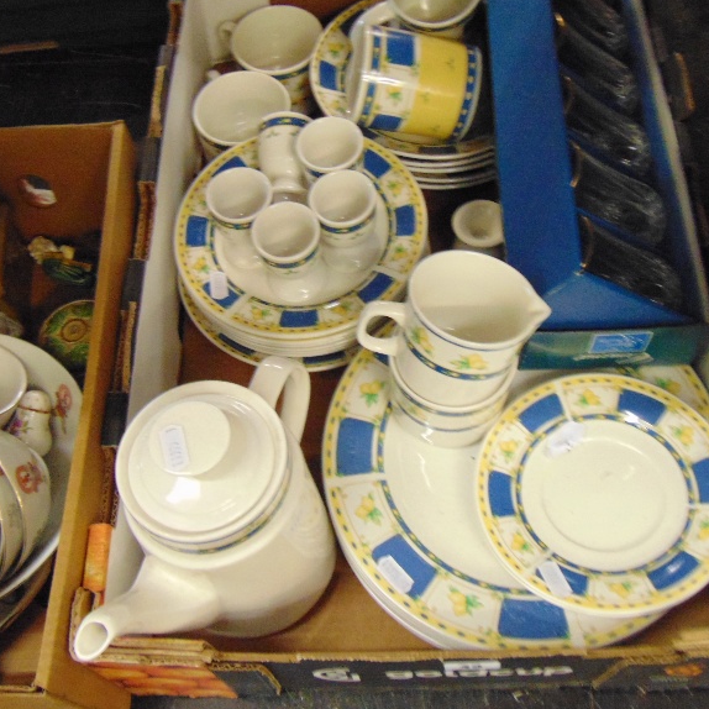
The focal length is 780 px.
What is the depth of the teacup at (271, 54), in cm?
102.2
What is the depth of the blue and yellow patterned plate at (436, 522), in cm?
73.0
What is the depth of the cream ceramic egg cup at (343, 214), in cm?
79.3
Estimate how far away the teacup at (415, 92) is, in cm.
85.4
